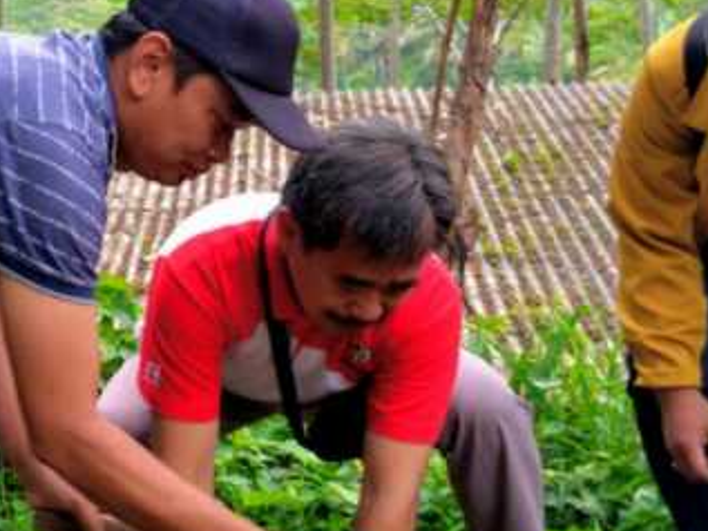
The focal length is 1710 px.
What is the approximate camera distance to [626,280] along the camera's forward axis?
3.57 m

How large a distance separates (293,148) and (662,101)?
121 centimetres

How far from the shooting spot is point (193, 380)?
2841 millimetres

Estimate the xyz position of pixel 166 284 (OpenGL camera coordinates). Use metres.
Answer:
(-0.32, -0.03, -2.92)

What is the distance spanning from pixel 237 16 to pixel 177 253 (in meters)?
0.74

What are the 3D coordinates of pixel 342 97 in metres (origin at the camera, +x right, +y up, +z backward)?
(-0.10, 1.40, -14.43)

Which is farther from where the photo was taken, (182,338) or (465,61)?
(465,61)

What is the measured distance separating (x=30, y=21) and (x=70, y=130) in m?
30.9

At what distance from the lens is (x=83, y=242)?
225 cm

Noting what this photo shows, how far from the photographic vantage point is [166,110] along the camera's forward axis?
2.36m

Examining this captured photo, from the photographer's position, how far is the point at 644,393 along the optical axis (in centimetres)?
363

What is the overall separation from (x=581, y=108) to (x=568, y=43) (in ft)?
78.4

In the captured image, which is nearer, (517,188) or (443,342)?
(443,342)

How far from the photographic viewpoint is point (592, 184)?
12236mm

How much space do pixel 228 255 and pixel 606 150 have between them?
10.3 m

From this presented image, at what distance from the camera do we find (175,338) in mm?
2855

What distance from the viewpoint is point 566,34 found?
122 feet

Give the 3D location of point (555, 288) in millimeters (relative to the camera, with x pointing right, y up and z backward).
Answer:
(1151, -140, -10069)

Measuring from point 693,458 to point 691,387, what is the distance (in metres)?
0.14

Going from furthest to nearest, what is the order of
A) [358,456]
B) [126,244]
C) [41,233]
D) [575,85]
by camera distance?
[575,85] → [126,244] → [358,456] → [41,233]

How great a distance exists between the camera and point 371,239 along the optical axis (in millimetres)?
2608

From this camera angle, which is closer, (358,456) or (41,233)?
(41,233)

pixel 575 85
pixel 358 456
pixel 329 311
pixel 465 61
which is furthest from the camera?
pixel 575 85
